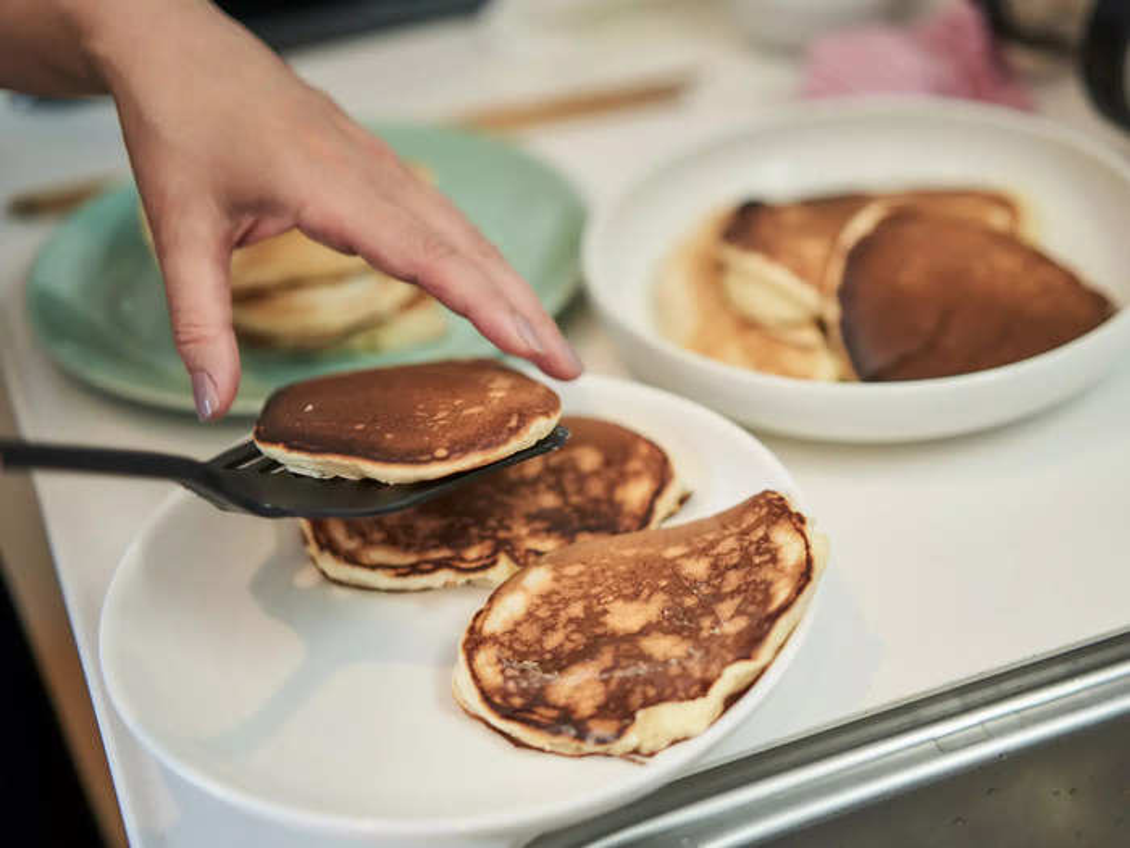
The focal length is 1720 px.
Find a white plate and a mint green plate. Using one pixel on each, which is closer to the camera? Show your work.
White plate: pixel (368, 663), depth: about 59.1 cm
Mint green plate: pixel (129, 294), depth: about 84.5 cm
Compare the depths: 59.1 < 84.5
Answer: white plate
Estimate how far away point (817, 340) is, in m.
0.705
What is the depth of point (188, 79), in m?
0.639
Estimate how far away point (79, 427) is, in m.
0.760
